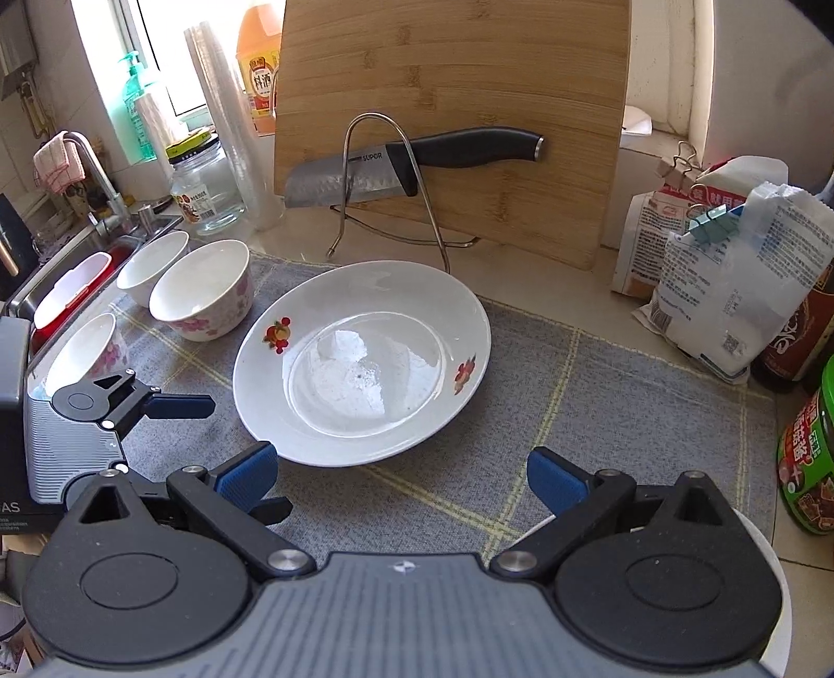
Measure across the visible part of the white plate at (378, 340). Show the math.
True span ≈ 17.5 cm
Edges: (239, 414), (484, 310)
Span in the image = √((484 - 239)² + (414 - 310)²) = 266 px
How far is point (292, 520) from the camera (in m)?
0.213
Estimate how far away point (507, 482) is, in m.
0.208
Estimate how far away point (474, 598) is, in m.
0.048
